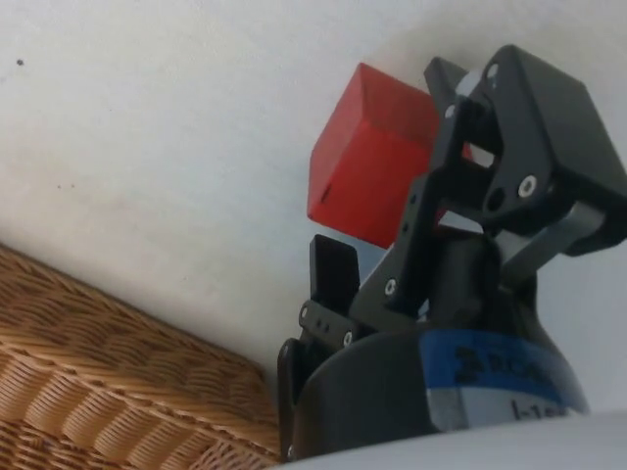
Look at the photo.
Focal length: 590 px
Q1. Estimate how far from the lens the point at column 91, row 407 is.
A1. From where the picture was taken, the point at column 91, row 407 is about 15.0 inches away.

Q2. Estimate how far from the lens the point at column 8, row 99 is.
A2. From where the picture was taken, the point at column 8, row 99 is about 10.3 inches away.

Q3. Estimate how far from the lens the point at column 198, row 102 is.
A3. From where the picture was taken, the point at column 198, row 102 is about 10.3 inches away.

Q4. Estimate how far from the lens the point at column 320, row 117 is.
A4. From where the picture was taken, the point at column 320, row 117 is about 10.4 inches away.

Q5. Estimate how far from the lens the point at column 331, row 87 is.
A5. From where the picture was taken, the point at column 331, row 87 is about 10.1 inches away.

